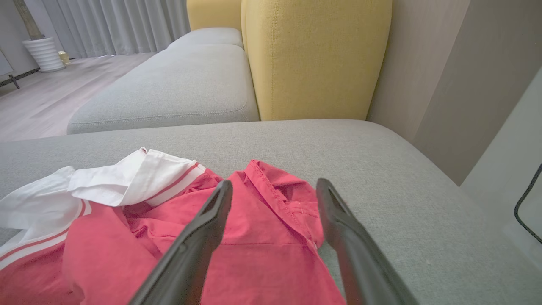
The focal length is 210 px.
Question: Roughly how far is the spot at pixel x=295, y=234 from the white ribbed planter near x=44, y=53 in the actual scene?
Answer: Around 149.3 in.

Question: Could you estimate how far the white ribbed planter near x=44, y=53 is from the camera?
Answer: Around 92.2 in.

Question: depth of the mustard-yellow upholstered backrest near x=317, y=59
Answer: Around 19.1 in.

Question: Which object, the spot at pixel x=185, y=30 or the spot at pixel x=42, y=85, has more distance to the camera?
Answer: The spot at pixel x=185, y=30.

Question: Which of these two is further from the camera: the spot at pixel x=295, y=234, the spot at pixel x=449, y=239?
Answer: The spot at pixel x=449, y=239.

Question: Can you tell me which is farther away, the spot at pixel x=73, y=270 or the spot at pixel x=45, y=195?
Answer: The spot at pixel x=45, y=195.

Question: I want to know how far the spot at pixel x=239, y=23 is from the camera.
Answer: Around 92.0 in.

